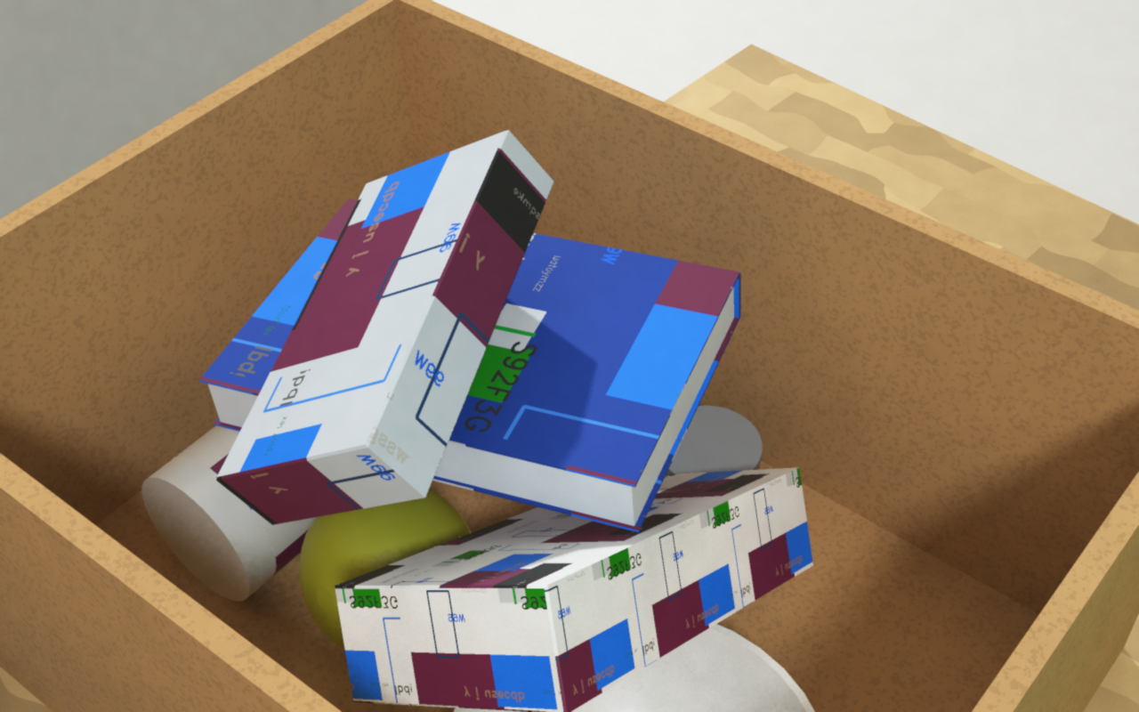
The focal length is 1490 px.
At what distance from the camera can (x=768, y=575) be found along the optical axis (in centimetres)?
56.9

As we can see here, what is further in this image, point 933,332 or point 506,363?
point 933,332

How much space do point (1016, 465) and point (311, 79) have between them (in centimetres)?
34.2

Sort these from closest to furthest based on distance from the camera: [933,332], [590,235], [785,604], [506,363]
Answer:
[506,363]
[933,332]
[785,604]
[590,235]

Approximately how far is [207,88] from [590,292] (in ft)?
2.014

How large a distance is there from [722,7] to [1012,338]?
70.23 inches

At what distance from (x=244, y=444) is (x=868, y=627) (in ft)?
0.915

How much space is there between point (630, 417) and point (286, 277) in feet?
0.532

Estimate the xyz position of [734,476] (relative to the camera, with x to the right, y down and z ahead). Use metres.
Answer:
(0.067, 0.049, 0.601)

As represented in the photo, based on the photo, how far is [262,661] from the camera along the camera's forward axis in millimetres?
423

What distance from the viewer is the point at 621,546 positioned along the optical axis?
0.493m

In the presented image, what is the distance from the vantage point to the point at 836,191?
1.885 ft

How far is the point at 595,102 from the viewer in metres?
0.632

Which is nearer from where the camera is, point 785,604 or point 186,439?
point 785,604

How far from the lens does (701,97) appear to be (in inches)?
36.08

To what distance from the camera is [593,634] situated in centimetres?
46.8

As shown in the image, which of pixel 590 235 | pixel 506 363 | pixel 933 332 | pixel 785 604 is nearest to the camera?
pixel 506 363

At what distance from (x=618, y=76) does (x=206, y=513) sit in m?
1.617

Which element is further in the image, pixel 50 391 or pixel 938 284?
pixel 50 391

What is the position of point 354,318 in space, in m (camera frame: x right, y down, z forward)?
(-0.076, -0.013, 0.525)

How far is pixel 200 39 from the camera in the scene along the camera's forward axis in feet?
3.502

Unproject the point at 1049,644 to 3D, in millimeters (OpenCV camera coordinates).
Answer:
(137, 82, 425)

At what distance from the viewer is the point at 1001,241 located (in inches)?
32.12
